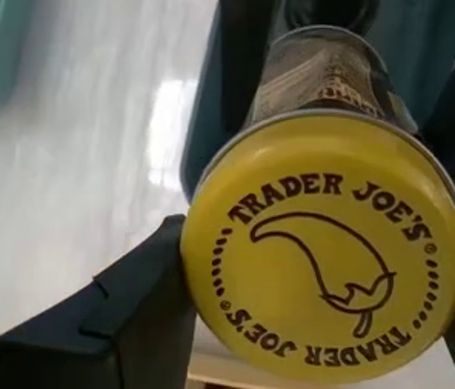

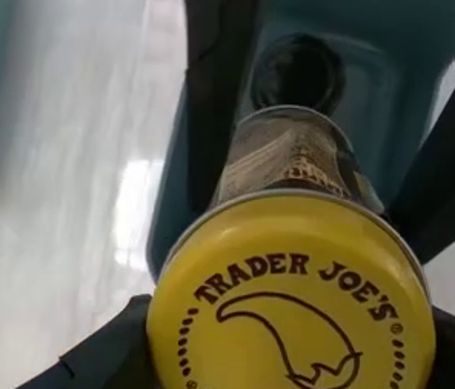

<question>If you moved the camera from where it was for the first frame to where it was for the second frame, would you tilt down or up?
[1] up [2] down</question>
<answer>[1] up</answer>
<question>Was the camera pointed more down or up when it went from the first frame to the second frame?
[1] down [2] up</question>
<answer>[2] up</answer>
